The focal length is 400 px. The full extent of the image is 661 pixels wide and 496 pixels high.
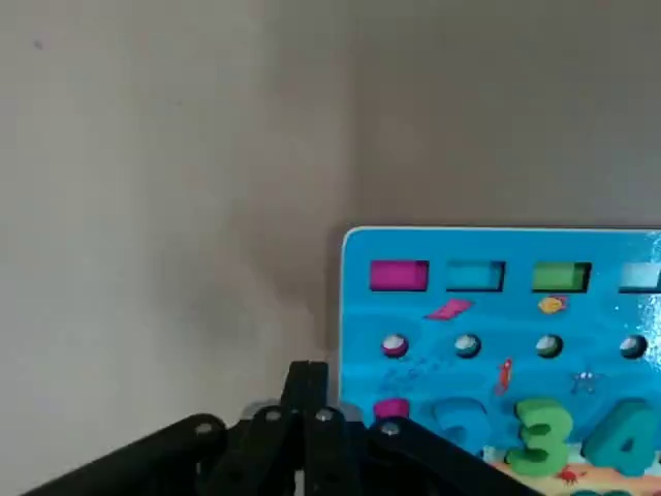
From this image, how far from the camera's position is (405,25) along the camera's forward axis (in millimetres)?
151

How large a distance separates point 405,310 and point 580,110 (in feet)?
0.353

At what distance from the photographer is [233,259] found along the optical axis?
172mm

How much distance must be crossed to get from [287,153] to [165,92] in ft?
0.173

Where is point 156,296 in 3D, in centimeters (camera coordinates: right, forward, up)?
(-7.7, 17.5, -1.9)

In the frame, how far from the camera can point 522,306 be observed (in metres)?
0.176

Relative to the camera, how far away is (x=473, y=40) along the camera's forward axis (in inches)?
5.99

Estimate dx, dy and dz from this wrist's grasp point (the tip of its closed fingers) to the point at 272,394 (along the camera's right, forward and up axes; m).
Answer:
(-0.020, 0.031, -0.015)

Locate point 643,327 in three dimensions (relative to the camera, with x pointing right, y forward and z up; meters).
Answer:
(0.141, 0.179, -0.033)

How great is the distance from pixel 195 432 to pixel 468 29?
16.5 centimetres

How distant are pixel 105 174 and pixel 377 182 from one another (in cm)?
11.1

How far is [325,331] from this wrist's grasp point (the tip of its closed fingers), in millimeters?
29

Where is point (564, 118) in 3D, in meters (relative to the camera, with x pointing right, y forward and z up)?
(0.093, 0.159, 0.054)

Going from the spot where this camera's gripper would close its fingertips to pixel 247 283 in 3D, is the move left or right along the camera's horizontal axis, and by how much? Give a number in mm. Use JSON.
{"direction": "left", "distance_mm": 29}

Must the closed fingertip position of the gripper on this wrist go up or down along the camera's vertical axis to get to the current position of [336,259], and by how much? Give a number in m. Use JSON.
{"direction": "up", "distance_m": 0.048}

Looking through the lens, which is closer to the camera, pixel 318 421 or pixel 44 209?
pixel 318 421

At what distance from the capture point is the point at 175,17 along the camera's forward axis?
15.0 cm

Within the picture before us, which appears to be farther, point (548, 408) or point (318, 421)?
point (548, 408)

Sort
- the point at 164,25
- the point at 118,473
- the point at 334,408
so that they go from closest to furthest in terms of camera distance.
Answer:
the point at 118,473
the point at 334,408
the point at 164,25

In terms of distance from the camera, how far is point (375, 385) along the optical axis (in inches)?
7.24

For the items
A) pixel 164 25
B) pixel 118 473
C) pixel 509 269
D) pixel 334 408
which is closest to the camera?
pixel 118 473

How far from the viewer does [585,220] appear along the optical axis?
0.557 ft

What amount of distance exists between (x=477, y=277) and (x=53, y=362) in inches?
7.68

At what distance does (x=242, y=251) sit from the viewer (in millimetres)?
171

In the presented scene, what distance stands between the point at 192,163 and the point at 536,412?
0.187m

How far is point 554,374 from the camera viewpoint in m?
0.184
